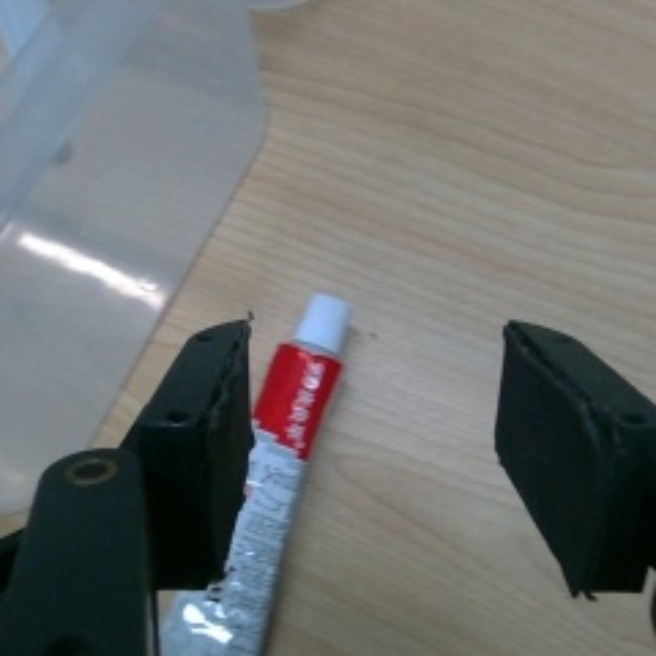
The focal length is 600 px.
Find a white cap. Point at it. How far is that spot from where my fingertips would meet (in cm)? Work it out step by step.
Where the fingertips would meet: pixel (371, 362), depth ≈ 11.2 cm
White cap: pixel (323, 323), depth ≈ 17.9 cm
Ahead = object depth − fingertip depth = 17.9 − 11.2 = 6.7 cm
Right of the fingertips ≈ -0.9 cm
Down from the fingertips ≈ -0.8 cm
Total distance = √(ahead² + right² + down²) = √(6.7² + (-0.9)² + (-0.8)²) = 6.8 cm
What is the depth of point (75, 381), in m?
0.168
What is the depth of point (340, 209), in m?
0.204
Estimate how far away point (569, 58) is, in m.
0.218
